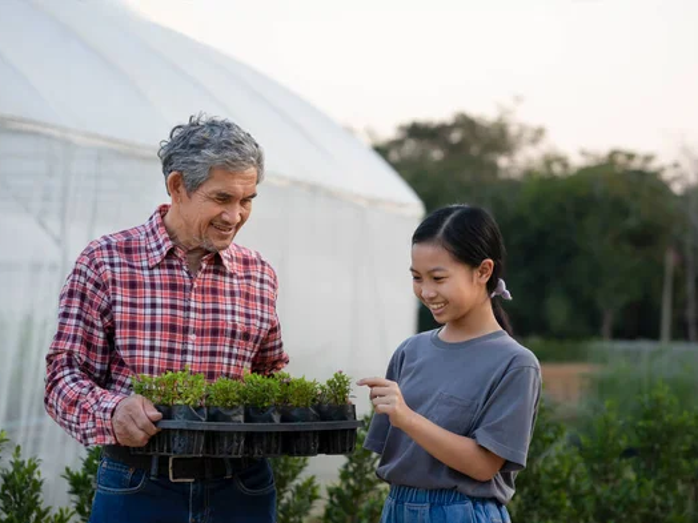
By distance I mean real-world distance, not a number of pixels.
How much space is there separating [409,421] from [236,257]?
0.70 meters

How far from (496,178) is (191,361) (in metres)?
27.0

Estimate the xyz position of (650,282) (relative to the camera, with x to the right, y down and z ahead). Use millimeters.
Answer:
(7058, 498, 23664)

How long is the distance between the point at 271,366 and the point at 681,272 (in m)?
23.0

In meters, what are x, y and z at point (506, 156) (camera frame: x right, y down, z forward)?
(5.19, -3.46, 33.19)

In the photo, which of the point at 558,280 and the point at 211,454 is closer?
the point at 211,454

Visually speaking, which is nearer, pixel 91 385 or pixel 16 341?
pixel 91 385

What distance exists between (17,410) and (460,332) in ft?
10.5

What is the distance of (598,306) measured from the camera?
23790 millimetres

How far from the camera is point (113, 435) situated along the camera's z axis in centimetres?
223

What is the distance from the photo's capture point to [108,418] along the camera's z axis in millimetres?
2211

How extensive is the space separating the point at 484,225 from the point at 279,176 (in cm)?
430

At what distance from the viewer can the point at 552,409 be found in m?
5.22

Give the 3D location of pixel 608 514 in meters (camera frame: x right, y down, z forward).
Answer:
(1.27, 1.24, 4.96)

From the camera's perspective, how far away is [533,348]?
19.7 m

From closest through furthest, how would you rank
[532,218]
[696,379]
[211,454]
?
[211,454] → [696,379] → [532,218]

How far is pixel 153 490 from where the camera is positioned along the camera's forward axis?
7.59ft

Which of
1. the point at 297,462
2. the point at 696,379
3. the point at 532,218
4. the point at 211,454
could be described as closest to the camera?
the point at 211,454

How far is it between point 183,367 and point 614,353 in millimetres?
12144

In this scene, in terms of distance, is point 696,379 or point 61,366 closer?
point 61,366

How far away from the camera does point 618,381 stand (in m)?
9.45

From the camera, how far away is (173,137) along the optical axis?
2.54 metres

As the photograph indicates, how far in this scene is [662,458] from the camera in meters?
5.26
